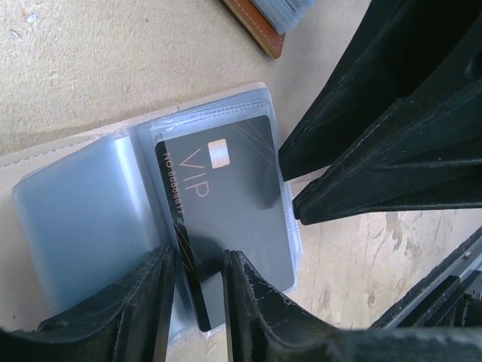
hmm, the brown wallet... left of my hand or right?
Looks like right.
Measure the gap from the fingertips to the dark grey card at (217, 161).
Around 4.0 centimetres, I'd say.
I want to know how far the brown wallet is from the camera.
The depth is 18.2 centimetres.
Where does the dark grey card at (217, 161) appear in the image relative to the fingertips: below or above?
In the image, the dark grey card at (217, 161) is above the fingertips.
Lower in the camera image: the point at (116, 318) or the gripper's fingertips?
The point at (116, 318) is lower in the camera image.
